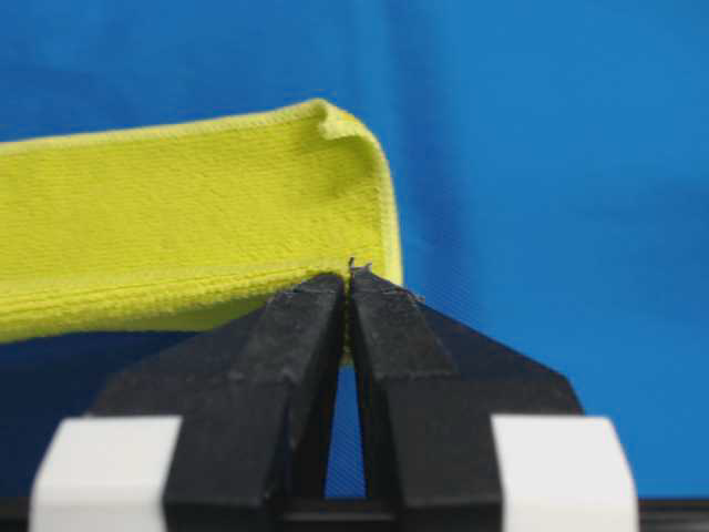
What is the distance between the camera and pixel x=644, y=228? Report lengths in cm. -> Approximately 20.8 cm.
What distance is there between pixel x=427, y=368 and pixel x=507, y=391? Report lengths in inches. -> Approximately 0.5 in.
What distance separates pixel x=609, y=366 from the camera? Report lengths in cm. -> Around 19.4 cm.
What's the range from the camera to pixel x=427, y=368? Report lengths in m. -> About 0.086 m from the camera.
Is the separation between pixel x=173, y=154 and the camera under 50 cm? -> Yes
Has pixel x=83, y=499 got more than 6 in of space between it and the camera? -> No
